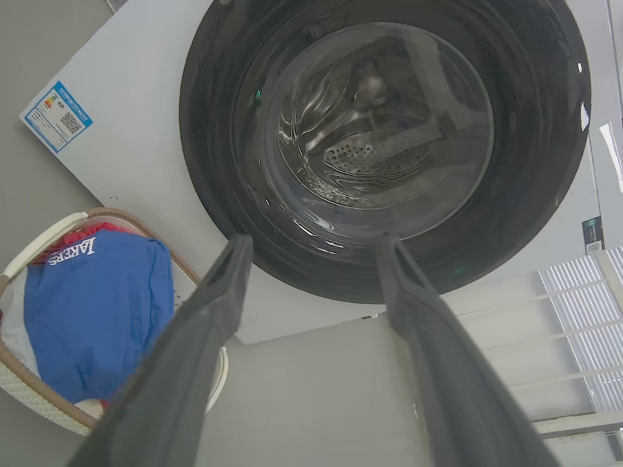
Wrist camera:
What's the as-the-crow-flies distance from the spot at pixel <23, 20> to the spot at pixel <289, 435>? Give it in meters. Estimated: 1.06 meters.
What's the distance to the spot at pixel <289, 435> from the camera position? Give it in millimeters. Around 815 millimeters.
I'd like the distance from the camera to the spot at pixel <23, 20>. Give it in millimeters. Its depth is about 566 millimeters.
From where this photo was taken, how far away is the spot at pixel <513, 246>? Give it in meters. 0.43 meters from the camera.
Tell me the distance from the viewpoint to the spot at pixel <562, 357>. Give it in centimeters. Around 155 centimeters.
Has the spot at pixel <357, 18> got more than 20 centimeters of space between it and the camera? yes
